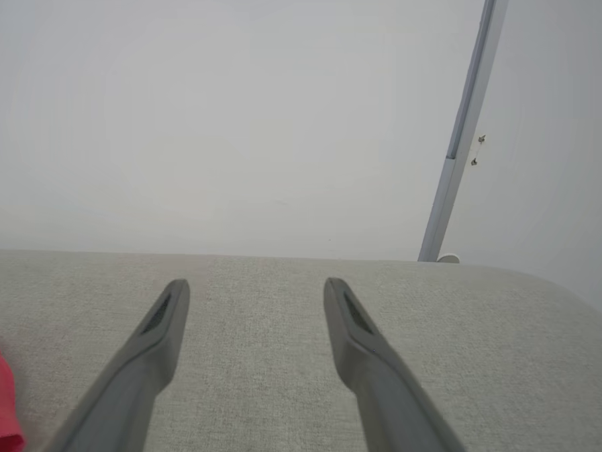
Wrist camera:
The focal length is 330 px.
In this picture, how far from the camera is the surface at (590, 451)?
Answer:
~22.3cm
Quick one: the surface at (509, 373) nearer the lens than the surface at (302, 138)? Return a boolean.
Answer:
true
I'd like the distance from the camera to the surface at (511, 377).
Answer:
~27.6cm
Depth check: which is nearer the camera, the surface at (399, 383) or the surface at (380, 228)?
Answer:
the surface at (399, 383)
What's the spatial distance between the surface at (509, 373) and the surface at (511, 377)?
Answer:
~0.4cm
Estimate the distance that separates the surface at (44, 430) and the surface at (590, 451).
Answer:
~34.4cm
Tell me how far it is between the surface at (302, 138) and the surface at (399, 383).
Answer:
~48.3cm
